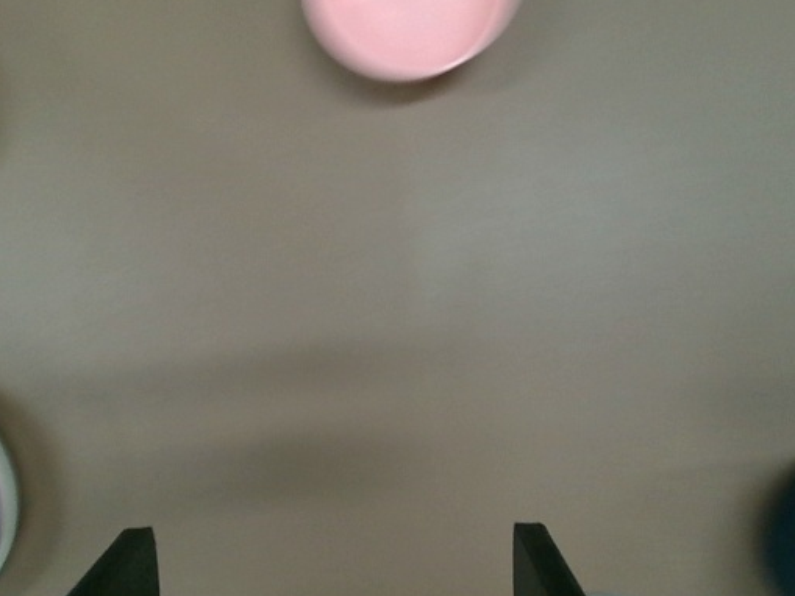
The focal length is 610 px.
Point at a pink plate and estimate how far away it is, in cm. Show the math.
Pixel: (397, 8)
Edges: (305, 10), (514, 10)
Size in pixels = 514 - 305 = 209 px
True size: about 14.3 cm
Depth = focal length * true size / size in pixels = 610 * 14.3 / 209 = 41.7 cm
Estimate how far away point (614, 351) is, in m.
0.440
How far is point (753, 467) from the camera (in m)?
0.439
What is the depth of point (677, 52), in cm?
42.2
